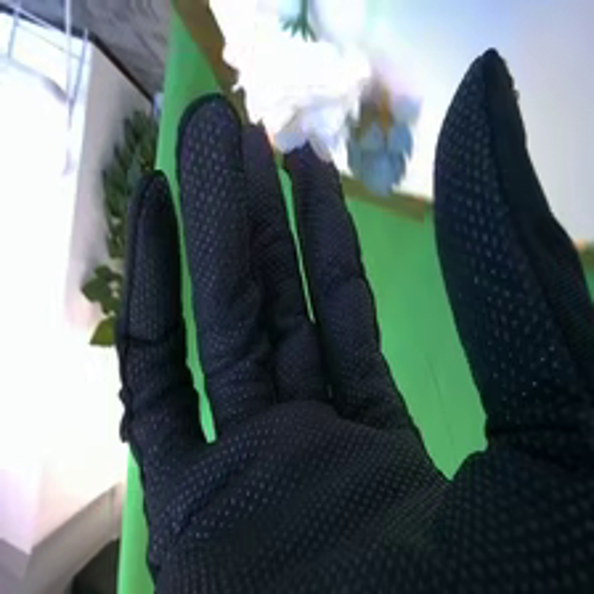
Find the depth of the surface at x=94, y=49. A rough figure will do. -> I'd estimate 6ft.
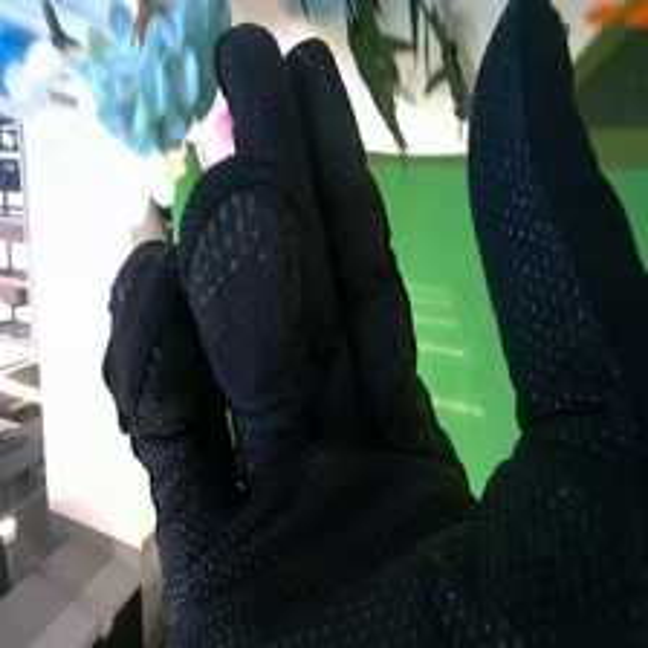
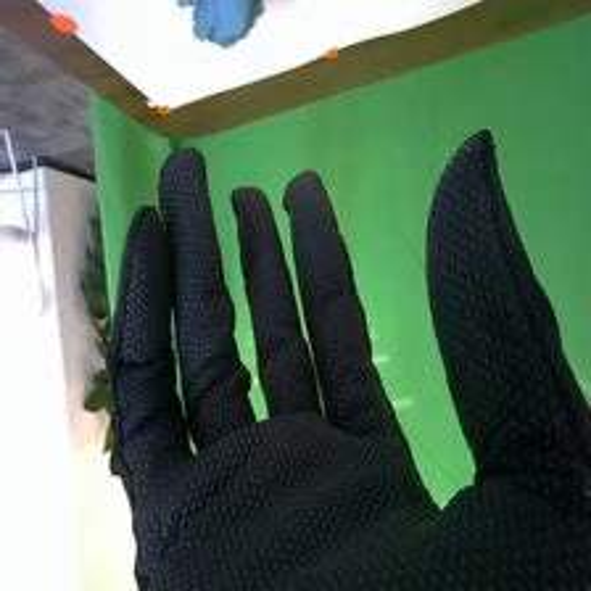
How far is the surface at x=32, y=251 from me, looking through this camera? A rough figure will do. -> Somewhere near 6ft.
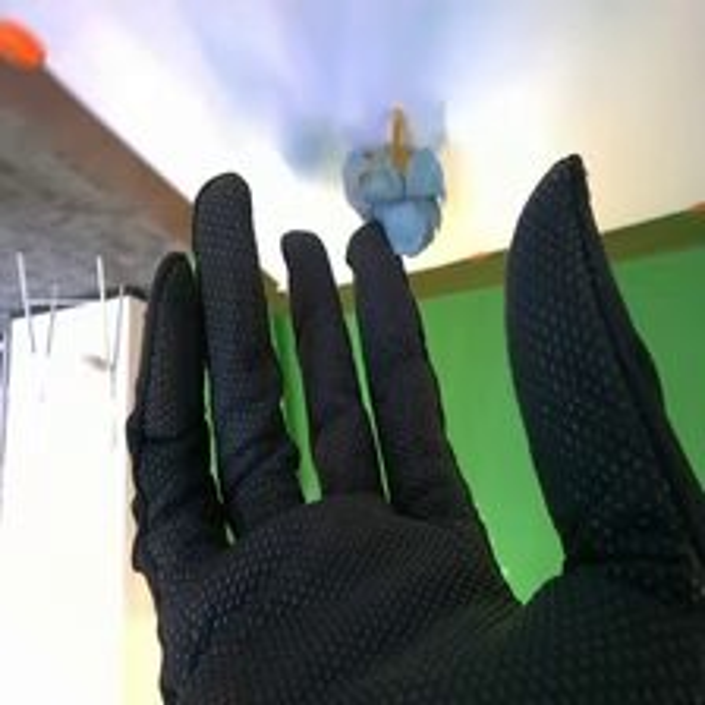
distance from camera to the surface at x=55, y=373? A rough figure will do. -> The camera is 7ft from the surface at x=55, y=373.
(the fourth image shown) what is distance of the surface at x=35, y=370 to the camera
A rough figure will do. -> Close to 7ft.
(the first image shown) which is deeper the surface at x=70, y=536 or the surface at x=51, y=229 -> The surface at x=70, y=536 is farther.
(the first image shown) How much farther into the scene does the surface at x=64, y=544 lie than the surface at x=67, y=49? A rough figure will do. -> That's about 1ft.
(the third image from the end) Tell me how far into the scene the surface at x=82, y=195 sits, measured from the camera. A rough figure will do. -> The depth is 7ft.
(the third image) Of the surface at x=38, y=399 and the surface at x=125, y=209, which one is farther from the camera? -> My answer is the surface at x=38, y=399.
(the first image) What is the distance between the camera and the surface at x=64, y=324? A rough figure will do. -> About 6ft from the camera.
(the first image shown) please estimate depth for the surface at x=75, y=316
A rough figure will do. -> 6ft.
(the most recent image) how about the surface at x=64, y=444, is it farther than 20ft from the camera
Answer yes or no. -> No.
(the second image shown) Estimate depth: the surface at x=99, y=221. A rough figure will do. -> About 7ft.
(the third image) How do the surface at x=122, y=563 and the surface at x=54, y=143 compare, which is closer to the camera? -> the surface at x=54, y=143
